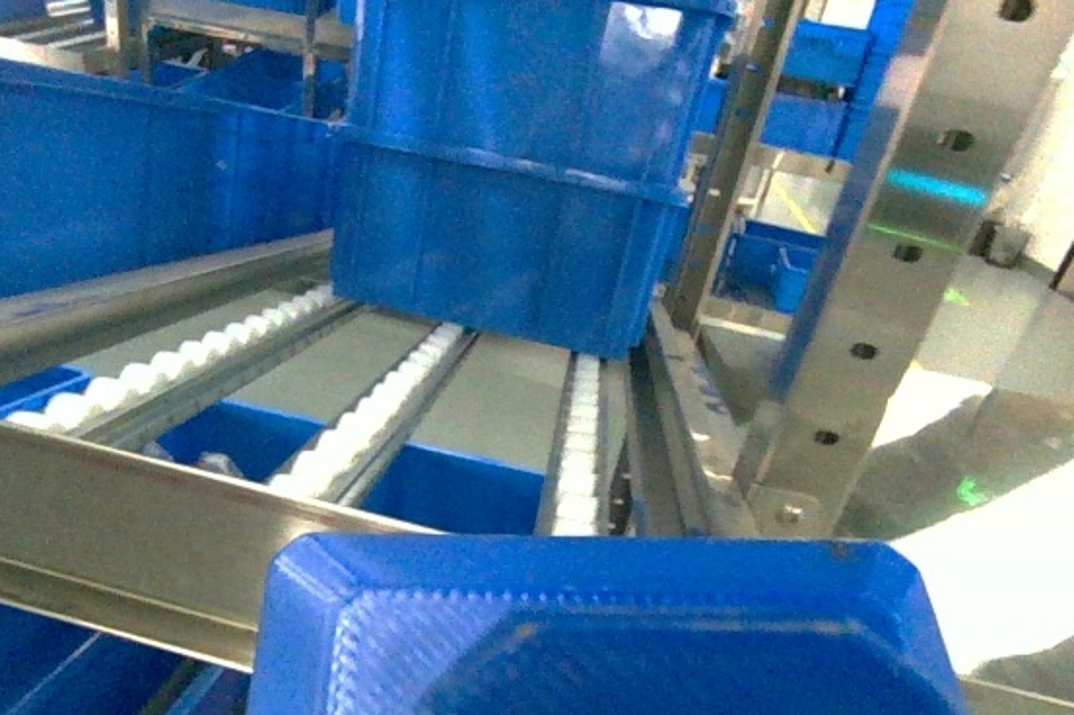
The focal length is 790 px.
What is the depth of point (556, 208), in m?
0.742
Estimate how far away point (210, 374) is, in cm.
58.1
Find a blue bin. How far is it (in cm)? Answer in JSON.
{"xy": [523, 103], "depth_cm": 72.2}
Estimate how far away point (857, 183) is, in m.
0.367
